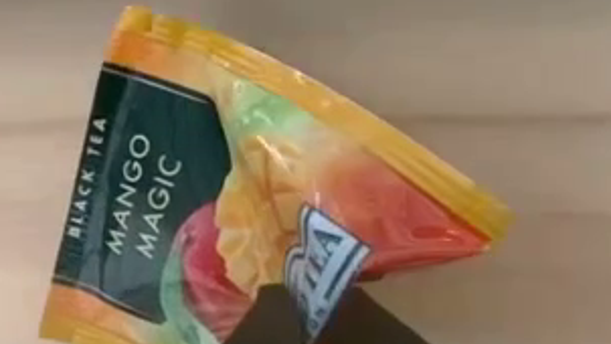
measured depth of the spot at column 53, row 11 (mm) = 147
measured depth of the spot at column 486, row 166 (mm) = 123
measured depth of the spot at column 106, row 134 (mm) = 119
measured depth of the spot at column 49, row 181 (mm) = 151
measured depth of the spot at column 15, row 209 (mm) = 155
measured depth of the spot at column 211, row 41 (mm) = 115
